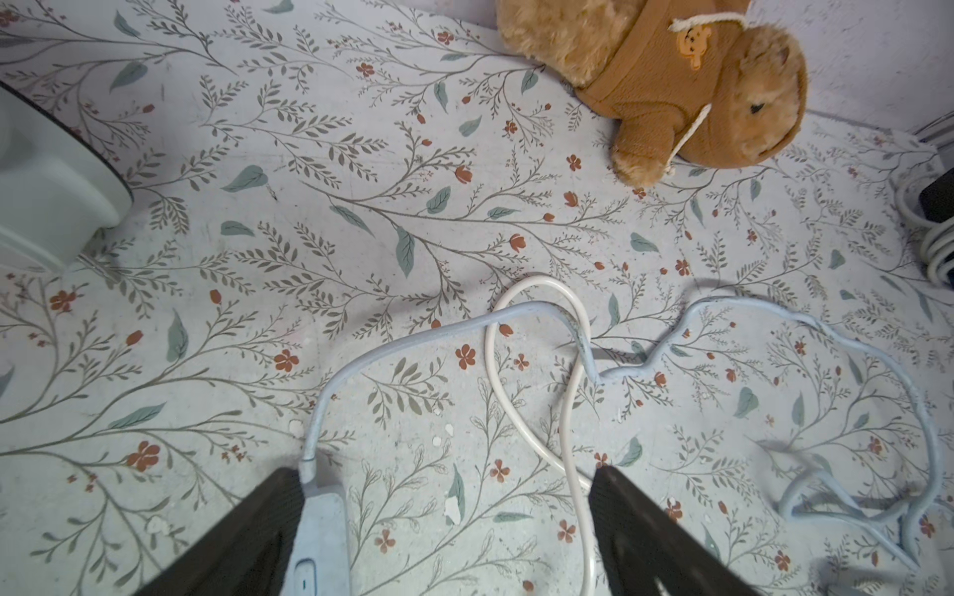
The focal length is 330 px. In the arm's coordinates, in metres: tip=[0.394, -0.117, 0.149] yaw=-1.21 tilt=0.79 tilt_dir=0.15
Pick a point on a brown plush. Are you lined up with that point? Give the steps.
Brown plush: at (644, 73)
Where the gripper would land if it went straight down: (411, 437)
Offset right in the picture ≈ 0.186 m
Offset up in the picture ≈ 0.274 m
Picture right, in the arm's axes = (cos(yaw), sin(yaw)) = (cos(-1.21), sin(-1.21)) = (0.353, -0.936)
Picture up, in the arm's axes = (-sin(yaw), cos(yaw)) = (0.936, 0.353)
Move = offset right × picture right + offset up × picture up = 0.186 × (0.353, -0.936) + 0.274 × (0.936, 0.353) = (0.322, -0.077) m
Target = tip + move = (0.394, -0.117) + (0.322, -0.077) = (0.716, -0.194) m
Length of the move = √(0.322² + (-0.077)²) = 0.331 m
Lined up (within 0.02 m)? 0.331 ≥ 0.02, so no
